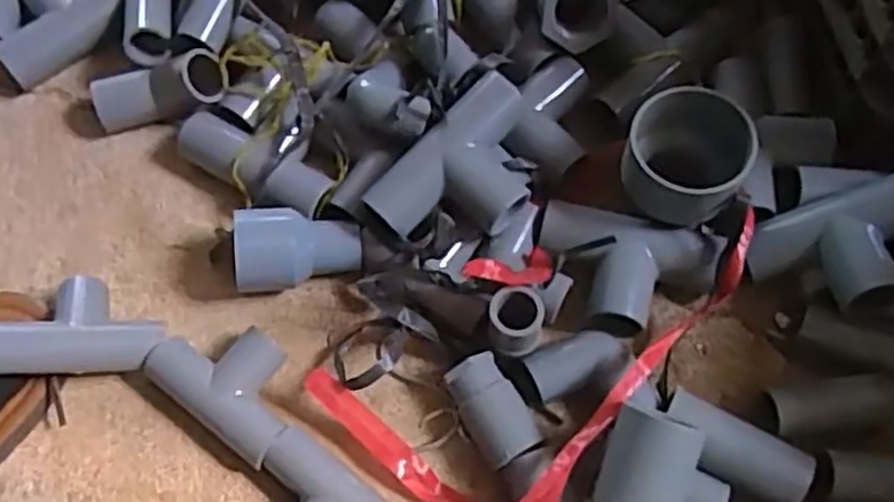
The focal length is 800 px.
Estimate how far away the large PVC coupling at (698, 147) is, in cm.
43.8
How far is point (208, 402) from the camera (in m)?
0.425
